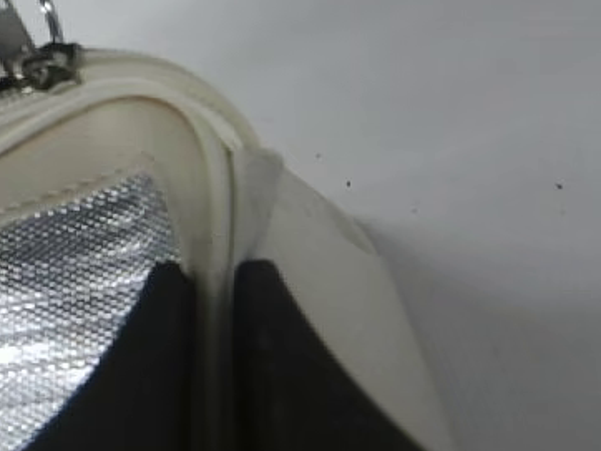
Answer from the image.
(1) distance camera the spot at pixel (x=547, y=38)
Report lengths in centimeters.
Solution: 24.9
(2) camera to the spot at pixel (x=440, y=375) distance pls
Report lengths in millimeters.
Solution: 234
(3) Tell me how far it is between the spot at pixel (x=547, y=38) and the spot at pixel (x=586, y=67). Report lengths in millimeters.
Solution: 15
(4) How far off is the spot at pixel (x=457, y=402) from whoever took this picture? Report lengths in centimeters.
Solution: 23.1
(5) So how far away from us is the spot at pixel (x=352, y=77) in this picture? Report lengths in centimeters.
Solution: 26.7
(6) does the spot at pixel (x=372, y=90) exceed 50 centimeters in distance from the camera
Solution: no
